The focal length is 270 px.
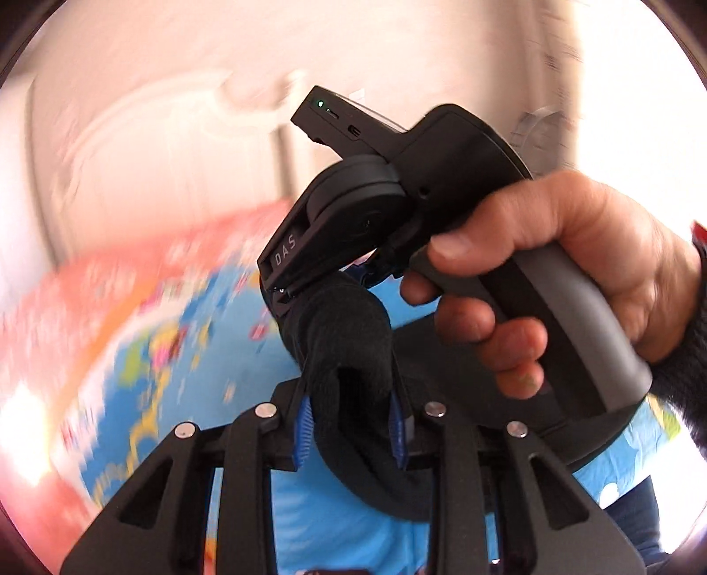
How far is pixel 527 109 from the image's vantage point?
2.454ft

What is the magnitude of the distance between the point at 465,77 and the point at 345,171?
3.480ft

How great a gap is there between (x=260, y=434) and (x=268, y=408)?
11 millimetres

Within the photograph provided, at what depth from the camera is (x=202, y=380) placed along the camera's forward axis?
1.164ft

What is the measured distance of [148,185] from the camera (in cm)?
83.3

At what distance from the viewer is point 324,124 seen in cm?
11.1

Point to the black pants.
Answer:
(349, 336)

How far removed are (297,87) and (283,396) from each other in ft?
3.153

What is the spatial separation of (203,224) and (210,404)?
0.826 meters

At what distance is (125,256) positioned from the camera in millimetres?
861

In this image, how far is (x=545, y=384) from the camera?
0.078 meters

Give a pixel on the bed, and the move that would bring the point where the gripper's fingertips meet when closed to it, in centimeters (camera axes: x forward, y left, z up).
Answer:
[186,354], offset (27.6, 29.1, -7.5)

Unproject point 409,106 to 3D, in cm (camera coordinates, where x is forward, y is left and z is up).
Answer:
(79.2, -20.0, 65.3)

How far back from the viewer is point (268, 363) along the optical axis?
1.233 feet

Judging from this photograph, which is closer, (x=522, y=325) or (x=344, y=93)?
(x=522, y=325)

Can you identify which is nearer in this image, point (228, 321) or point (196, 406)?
point (196, 406)

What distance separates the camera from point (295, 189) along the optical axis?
34.99 inches

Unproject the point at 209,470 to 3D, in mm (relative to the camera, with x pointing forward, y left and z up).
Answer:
(65, 46, -57)

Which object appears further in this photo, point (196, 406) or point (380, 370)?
point (196, 406)
